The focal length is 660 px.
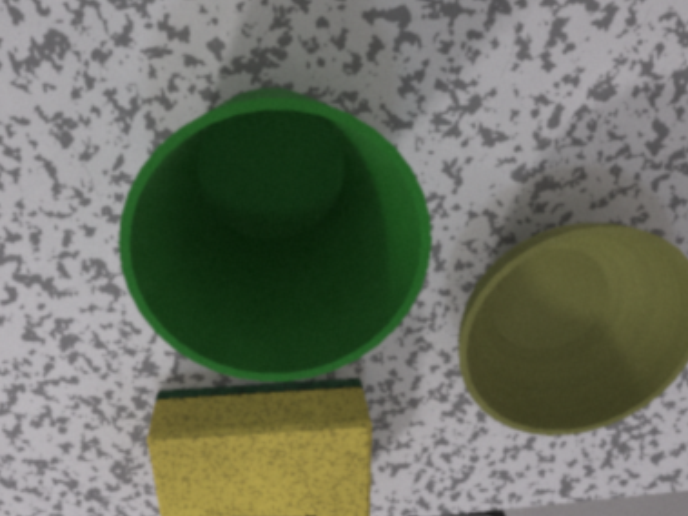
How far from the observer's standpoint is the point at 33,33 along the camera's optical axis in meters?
0.22

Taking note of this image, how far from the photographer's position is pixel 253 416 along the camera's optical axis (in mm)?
275

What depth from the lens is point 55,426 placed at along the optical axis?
0.29 metres

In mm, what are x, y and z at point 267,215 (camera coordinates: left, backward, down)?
(30, -257, -17)

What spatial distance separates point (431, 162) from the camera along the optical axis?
0.26 metres

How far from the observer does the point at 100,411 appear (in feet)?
0.96

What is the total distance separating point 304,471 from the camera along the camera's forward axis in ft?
0.92

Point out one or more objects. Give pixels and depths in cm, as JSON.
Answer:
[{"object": "cup", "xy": [275, 238], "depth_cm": 26.2}, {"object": "sponge", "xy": [262, 455], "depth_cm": 27.3}, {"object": "bowl", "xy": [579, 327], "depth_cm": 29.8}]

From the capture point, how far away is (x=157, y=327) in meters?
0.19

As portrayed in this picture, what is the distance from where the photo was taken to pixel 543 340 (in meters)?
0.30
